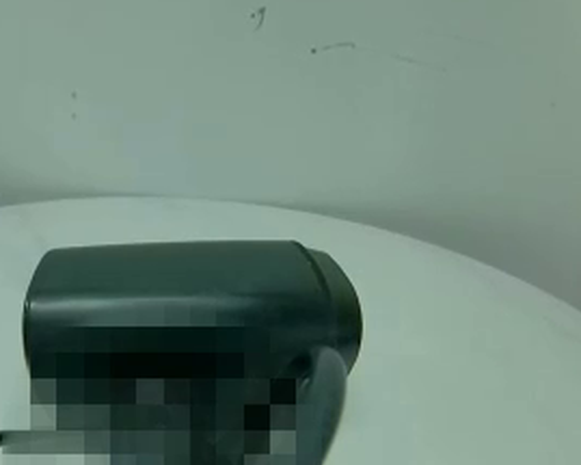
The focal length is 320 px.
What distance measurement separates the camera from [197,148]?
0.367 metres

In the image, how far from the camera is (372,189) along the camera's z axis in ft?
1.275

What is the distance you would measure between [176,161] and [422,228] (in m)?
0.294

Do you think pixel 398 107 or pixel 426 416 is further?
pixel 398 107

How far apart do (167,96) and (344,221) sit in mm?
241

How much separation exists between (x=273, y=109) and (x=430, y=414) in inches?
11.99

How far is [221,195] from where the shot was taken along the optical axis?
40.2 cm

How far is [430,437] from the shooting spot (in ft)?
0.612

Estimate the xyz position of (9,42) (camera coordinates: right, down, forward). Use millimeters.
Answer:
(-310, -270, 302)

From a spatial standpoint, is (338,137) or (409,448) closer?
(409,448)

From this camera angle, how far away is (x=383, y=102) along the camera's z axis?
351mm

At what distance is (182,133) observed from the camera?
35.9 cm

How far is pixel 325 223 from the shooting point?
1.299 feet

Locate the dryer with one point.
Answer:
[191, 308]

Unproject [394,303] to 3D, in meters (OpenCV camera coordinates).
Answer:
(0.092, 0.058, 0.296)

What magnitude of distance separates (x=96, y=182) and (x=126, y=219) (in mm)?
86

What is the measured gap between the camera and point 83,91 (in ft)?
1.092

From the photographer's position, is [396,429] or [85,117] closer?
[396,429]
